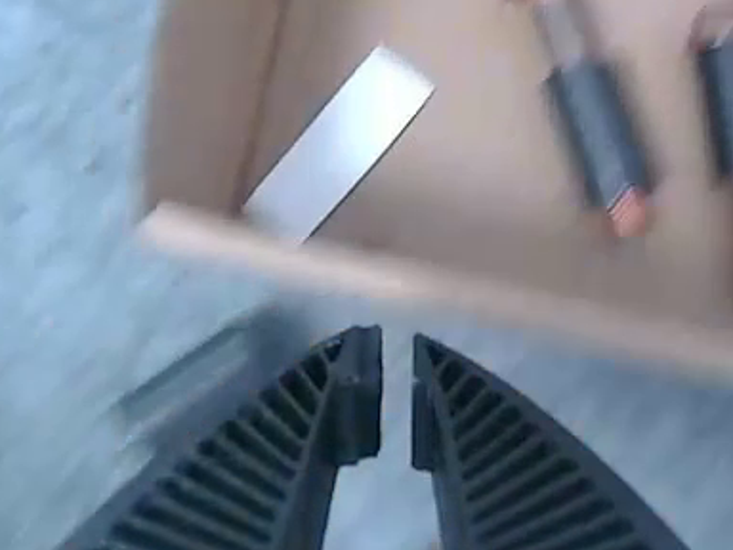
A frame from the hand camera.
How far off is the point at (457, 174) from whoever took this picture, in centimeters? A rough figure will do. Answer in a sentence. The point at (457, 174) is at a depth of 21 cm.
Could you estimate how far the point at (594, 545) is from the camera, in centimeters? A rough figure will do. Answer in a sentence. From the lens, the point at (594, 545) is about 9 cm away.
Which one is closer to the lens, the point at (281, 449) or the point at (41, 491), in this image? Answer in a sentence. Out of the point at (281, 449) and the point at (41, 491), closest to the camera is the point at (281, 449).
The point at (529, 337): less than 9 cm from camera? Reply YES or NO. NO
